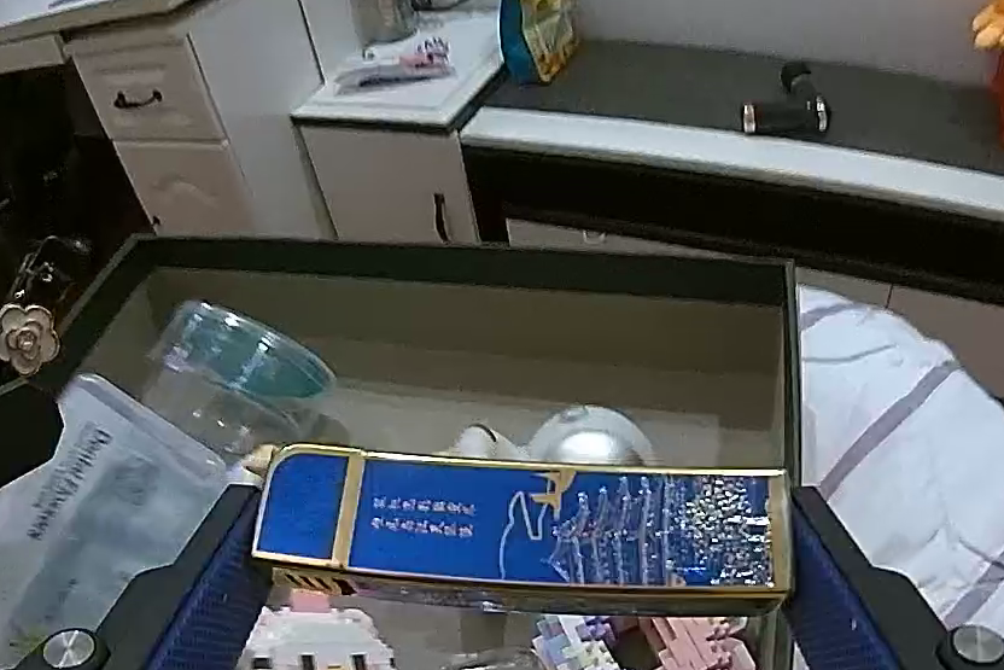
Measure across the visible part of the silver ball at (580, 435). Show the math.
Actual span ≈ 3.2 cm
Endpoints: (533, 435), (644, 435)
Apparent span = 644 - 533 = 111 px
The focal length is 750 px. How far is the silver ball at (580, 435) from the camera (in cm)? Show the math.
Depth = focal length * actual span / apparent span = 750 * 3.2 / 111 = 21.6 cm
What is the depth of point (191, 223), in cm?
120.5
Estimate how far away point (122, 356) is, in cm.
29.9
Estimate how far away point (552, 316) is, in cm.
27.1
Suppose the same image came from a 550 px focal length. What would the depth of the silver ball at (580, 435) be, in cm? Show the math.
Depth = focal length * actual span / apparent span = 550 * 3.2 / 111 = 15.9 cm
